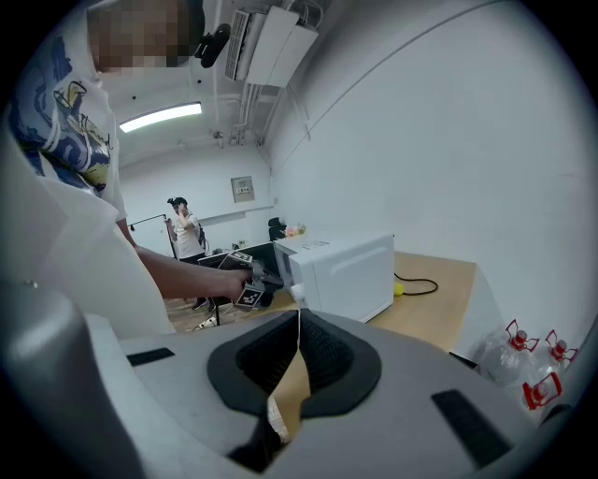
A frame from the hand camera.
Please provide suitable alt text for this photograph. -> A fisheye view from a gripper shows a white appliance on a wooden table in a white-walled room.
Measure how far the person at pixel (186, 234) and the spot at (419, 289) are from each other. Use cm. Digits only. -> 234.5
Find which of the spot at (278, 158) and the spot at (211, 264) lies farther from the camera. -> spot at (278, 158)
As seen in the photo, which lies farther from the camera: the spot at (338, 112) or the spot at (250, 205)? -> spot at (250, 205)
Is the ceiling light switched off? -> No, it is lit.
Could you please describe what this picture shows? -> The picture shows a person in a patterned white top holding a device beside a white box-shaped appliance on a table, with another person standing in the background and clear bottles with red handles at the right.
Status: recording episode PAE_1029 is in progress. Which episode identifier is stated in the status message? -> PAE_1029
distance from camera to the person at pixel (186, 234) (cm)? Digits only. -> 162.0
